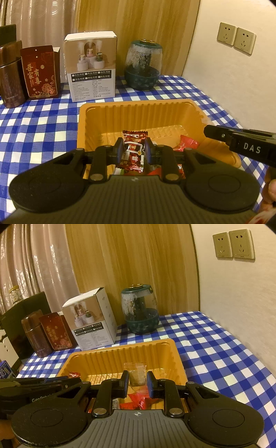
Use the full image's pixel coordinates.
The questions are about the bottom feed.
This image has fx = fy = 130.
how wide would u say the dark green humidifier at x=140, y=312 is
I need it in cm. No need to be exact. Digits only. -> 11
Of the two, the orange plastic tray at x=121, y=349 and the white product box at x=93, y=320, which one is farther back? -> white product box
